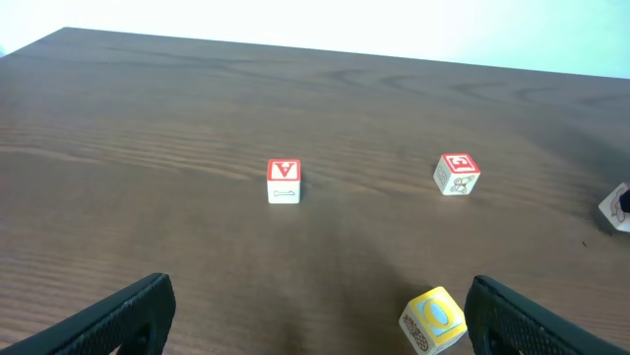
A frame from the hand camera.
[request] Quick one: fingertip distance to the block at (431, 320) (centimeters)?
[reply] Approx. 14.1 cm
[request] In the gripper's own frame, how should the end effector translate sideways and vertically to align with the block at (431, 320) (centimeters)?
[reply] Right by 7.3 cm, down by 9.8 cm
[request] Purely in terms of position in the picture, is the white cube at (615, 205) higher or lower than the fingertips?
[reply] Higher
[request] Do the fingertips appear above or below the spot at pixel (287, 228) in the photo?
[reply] Below
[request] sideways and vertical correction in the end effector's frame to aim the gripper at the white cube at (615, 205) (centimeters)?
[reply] Right by 26.2 cm, down by 7.2 cm
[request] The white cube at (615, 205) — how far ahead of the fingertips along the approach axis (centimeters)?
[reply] Approx. 16.9 cm
